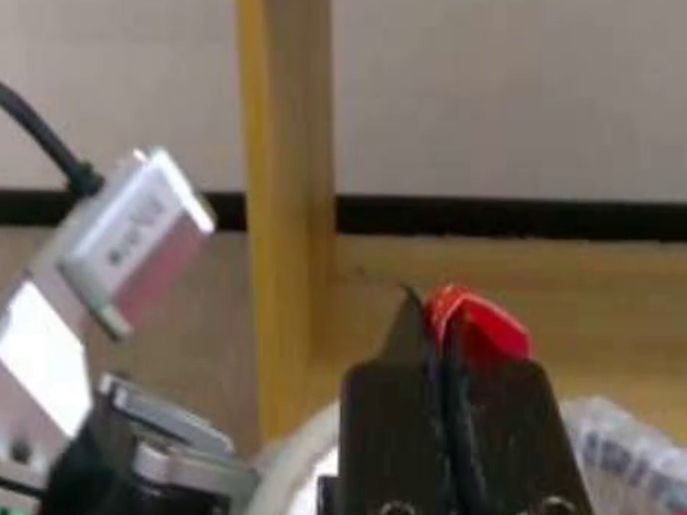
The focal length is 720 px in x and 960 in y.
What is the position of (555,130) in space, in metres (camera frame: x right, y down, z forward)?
(0.317, -0.140, 1.068)

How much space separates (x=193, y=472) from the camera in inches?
7.08

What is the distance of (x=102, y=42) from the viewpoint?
3.607 feet

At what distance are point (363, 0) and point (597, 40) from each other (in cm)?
33.4

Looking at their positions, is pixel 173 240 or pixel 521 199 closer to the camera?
pixel 173 240

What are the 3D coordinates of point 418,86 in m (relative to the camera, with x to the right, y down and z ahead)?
(0.111, -0.188, 1.072)

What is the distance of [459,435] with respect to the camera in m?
0.108

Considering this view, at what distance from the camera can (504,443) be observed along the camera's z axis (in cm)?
10.4

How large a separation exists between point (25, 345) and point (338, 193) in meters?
0.970

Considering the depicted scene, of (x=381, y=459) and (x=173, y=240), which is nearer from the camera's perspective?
(x=381, y=459)

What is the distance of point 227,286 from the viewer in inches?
41.12

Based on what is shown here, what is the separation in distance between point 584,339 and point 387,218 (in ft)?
1.567

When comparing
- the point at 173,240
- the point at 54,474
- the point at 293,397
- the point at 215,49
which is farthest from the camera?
the point at 215,49

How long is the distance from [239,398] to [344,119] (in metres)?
0.398

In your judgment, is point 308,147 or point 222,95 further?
point 222,95

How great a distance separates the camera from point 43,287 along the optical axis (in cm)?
18.2

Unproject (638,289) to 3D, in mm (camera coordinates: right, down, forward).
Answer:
(327, 26, 780)

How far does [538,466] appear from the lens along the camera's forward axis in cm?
10.0

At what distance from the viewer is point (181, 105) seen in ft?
3.669

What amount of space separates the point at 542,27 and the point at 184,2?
51.4 cm

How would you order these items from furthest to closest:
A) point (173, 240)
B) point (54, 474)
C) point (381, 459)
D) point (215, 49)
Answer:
point (215, 49), point (173, 240), point (54, 474), point (381, 459)

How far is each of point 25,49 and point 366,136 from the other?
52.3 cm

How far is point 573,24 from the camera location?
40.19 inches
